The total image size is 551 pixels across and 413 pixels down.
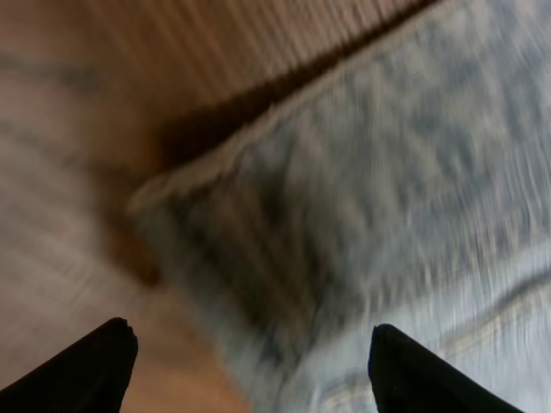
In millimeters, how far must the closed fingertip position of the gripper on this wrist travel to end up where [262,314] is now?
27

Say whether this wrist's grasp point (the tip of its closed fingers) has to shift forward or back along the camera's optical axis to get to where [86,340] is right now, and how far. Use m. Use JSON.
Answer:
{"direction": "back", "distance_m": 0.019}

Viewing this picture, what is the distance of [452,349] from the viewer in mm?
150

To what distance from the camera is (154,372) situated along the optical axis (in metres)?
0.122

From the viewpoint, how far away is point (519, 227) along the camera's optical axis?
0.131 metres

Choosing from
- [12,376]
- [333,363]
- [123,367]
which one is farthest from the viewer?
[333,363]

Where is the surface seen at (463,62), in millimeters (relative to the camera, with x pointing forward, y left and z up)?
(103, -50, 39)

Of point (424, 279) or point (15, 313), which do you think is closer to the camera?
point (15, 313)

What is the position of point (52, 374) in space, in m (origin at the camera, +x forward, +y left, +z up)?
(0.062, 0.039, -0.029)

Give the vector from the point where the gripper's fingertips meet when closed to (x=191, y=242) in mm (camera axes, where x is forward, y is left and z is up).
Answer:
(11, 18, 24)

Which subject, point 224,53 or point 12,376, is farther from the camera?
point 12,376

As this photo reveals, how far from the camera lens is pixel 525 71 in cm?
10.8

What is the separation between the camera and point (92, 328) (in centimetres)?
11.1

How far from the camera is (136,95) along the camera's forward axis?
0.088 meters

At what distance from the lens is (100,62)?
0.272ft

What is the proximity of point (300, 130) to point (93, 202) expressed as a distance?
58mm

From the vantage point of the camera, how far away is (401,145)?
0.358 ft

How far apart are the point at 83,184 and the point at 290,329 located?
80 millimetres

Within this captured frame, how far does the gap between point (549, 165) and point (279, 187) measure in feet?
0.289

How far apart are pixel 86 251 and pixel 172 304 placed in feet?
0.099

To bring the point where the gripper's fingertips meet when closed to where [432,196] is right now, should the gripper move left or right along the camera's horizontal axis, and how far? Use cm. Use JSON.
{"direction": "right", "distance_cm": 5.5}

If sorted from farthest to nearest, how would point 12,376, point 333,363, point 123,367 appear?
point 333,363 > point 12,376 > point 123,367

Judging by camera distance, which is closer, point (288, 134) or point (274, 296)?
point (288, 134)

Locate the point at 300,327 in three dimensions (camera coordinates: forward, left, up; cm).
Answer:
(12.8, -0.8, -4.1)

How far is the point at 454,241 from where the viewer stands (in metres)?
0.128

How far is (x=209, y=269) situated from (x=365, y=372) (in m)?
0.077

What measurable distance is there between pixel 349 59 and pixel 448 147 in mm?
41
